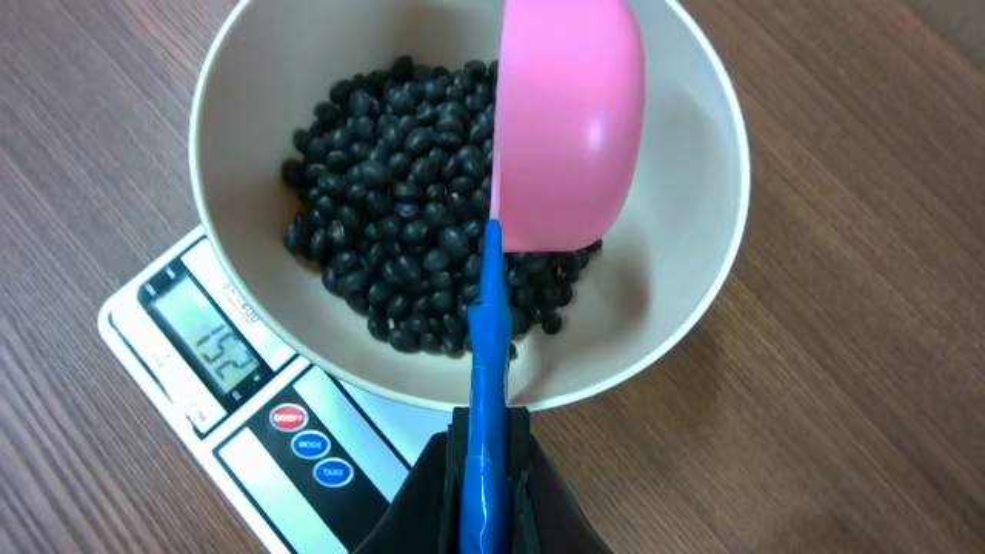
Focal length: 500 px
1. In relation to the white bowl at (293, 45), is the pink scoop at (573, 66) right or left in the image?
right
2. To reach the blue handle at (487, 400), which is stationary, would the white bowl at (293, 45) move closer to the camera or farther from the camera?
closer
3. Which way along the image's horizontal axis does the display at (217, 347) need to go to meet the pink scoop at (573, 66)? Reply with left or right.
right
4. Would the display at (217, 347) turn out narrow enough for fingers spreading to 0.9 centimetres?
no
5. Taking the scale at (305, 447) as the starting point, is the white bowl at (293, 45) up or down in the frame?
up
6. Horizontally in the photo, is the path from the blue handle at (487, 400) to the scale at (305, 447) to the right or to the left?
left
